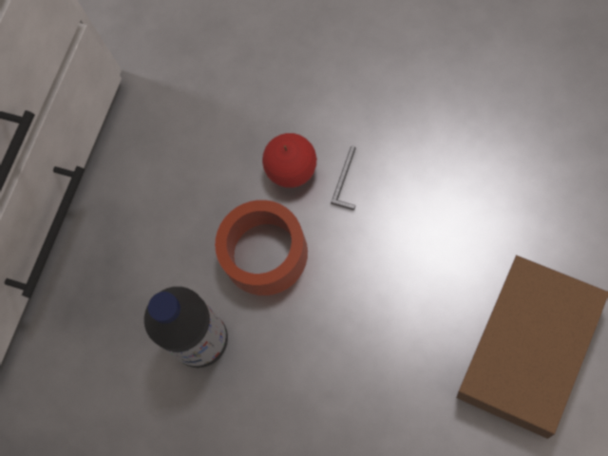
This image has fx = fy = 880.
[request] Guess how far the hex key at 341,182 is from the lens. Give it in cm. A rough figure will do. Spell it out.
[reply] one hundred six centimetres
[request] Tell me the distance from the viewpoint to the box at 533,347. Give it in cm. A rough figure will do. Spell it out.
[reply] ninety-three centimetres
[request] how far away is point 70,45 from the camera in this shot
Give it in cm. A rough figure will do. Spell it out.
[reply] one hundred one centimetres
